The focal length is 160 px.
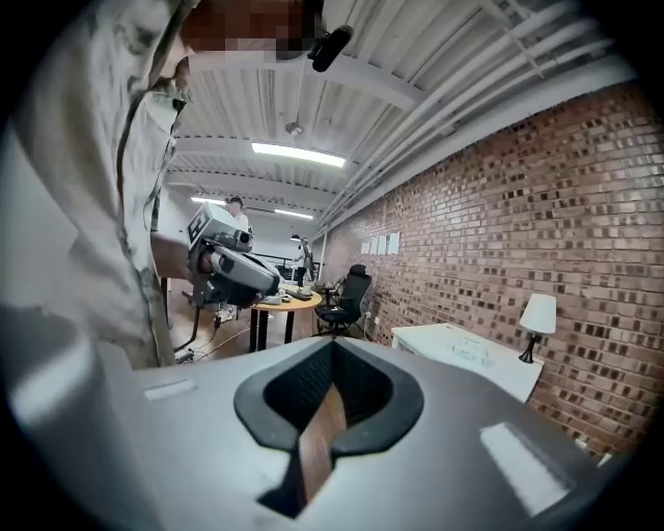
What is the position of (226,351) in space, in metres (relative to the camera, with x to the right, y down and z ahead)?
(-1.008, 0.840, 1.179)

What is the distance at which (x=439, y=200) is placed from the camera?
1.182 meters

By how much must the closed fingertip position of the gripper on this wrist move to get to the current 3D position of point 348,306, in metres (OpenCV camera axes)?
(0.169, 0.472, 1.678)

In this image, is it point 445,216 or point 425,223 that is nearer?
point 445,216

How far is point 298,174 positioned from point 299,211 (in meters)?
1.505

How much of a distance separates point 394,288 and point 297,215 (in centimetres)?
328.2

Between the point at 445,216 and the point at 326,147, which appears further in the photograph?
the point at 326,147

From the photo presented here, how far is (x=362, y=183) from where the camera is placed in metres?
2.183

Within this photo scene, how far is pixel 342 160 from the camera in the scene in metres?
1.499

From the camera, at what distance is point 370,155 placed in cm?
197.8

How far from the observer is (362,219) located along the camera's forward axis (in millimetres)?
2779

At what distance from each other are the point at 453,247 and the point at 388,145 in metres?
1.155

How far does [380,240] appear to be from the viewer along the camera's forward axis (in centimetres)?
208.1

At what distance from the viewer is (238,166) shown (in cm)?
260.3

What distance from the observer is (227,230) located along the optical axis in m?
0.216

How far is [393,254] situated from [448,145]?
1.259 m

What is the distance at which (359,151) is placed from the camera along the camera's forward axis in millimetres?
1958

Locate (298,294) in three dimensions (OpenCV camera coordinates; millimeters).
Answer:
(-306, 276, 1296)

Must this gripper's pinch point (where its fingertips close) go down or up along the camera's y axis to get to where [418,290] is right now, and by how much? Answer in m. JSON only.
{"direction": "down", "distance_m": 0.212}

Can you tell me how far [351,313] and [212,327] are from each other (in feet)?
5.445

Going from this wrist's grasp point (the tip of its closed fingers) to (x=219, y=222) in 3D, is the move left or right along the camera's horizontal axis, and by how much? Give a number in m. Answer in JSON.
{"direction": "left", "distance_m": 0.166}

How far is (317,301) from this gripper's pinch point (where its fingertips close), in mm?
1174

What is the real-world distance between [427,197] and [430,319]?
3.665 ft

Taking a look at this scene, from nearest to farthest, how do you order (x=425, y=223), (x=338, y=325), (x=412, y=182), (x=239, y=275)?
(x=239, y=275) → (x=425, y=223) → (x=412, y=182) → (x=338, y=325)

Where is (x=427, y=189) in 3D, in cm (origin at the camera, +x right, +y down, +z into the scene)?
(91.6, -70.9, 131.8)

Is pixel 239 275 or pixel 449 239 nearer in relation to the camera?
pixel 239 275

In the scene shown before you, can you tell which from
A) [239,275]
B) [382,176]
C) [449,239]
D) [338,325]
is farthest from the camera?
[382,176]
